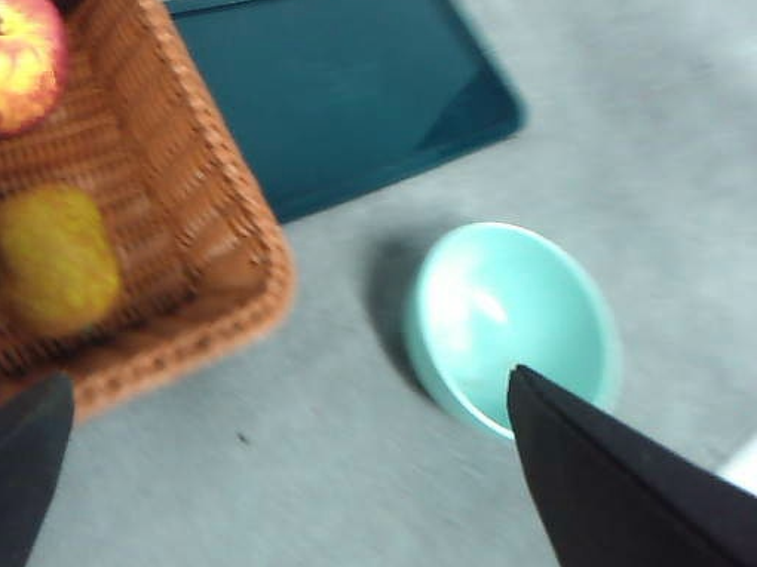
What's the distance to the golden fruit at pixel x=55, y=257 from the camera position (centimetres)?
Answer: approx. 29 cm
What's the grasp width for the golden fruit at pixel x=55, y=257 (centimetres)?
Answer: approx. 5 cm
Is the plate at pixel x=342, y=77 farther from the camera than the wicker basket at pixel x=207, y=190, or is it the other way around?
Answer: the plate
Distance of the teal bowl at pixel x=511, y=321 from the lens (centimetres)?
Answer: approx. 43 cm
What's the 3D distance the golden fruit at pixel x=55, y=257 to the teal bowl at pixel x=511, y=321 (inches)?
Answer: approx. 11 in
